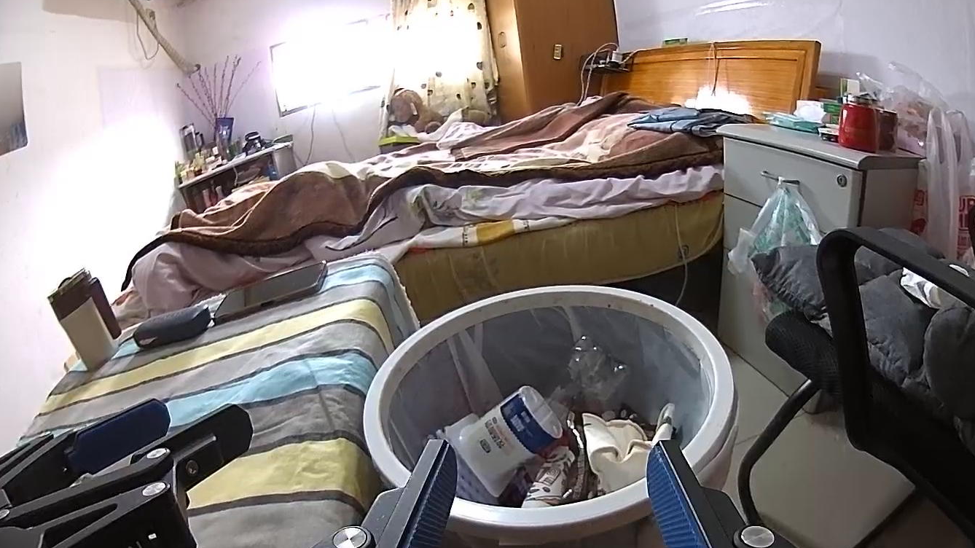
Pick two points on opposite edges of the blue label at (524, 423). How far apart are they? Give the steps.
Actual size ≈ 4.3 cm
Edges: (505, 400), (545, 449)
Apparent size = √((545 - 505)² + (449 - 400)²) = 63 px
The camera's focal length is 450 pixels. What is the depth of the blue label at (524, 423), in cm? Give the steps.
Distance = focal length × actual size / apparent size = 450 × 4.3 / 63 = 30.7 cm
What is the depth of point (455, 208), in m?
0.971
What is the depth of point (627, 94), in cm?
157.2
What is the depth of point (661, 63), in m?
1.600
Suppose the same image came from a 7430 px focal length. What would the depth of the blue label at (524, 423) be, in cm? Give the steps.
Distance = focal length × actual size / apparent size = 7430 × 4.3 / 63 = 507.1 cm
